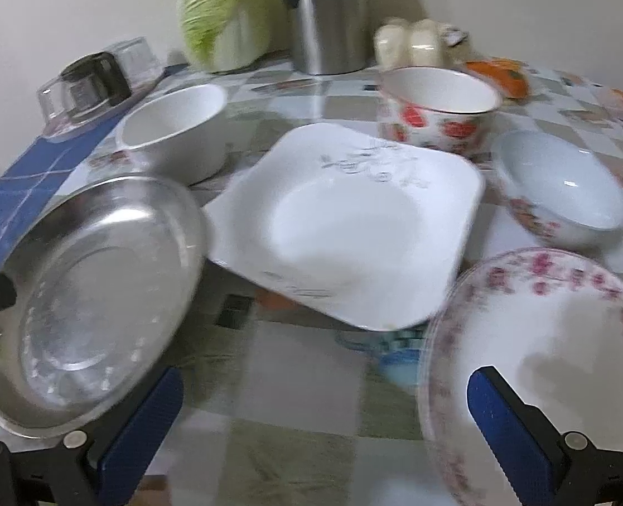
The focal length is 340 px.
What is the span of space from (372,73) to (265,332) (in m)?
0.414

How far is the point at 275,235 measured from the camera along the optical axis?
0.240 metres

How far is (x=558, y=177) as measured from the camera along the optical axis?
0.226m

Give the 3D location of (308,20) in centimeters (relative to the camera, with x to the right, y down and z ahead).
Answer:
(-0.6, -32.6, 40.2)

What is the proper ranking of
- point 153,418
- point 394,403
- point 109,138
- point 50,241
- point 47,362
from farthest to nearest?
point 109,138 > point 50,241 > point 47,362 > point 394,403 > point 153,418

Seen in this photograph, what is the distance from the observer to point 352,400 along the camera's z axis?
166 millimetres

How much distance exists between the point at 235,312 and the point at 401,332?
0.334ft

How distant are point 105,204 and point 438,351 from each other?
30.0cm

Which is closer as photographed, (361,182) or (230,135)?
(361,182)

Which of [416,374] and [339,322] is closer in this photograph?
[416,374]

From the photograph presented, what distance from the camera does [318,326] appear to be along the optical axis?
0.648 ft

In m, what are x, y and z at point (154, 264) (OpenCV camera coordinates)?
(-0.120, 0.008, 0.242)

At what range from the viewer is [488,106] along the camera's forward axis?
274mm

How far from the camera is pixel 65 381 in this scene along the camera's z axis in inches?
7.18

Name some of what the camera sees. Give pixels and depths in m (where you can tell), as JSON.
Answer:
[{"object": "floral round plate", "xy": [556, 375], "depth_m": 0.150}, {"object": "white bowl", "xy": [174, 130]}, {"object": "orange packet", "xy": [501, 71], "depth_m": 0.365}, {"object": "cabbage", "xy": [227, 13], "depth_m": 0.401}, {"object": "white square plate", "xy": [350, 219], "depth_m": 0.244}, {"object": "floral bowl", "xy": [562, 191], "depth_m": 0.223}]

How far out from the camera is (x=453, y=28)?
0.401 m

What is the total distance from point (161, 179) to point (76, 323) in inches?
5.27

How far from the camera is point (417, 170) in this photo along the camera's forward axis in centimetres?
25.5
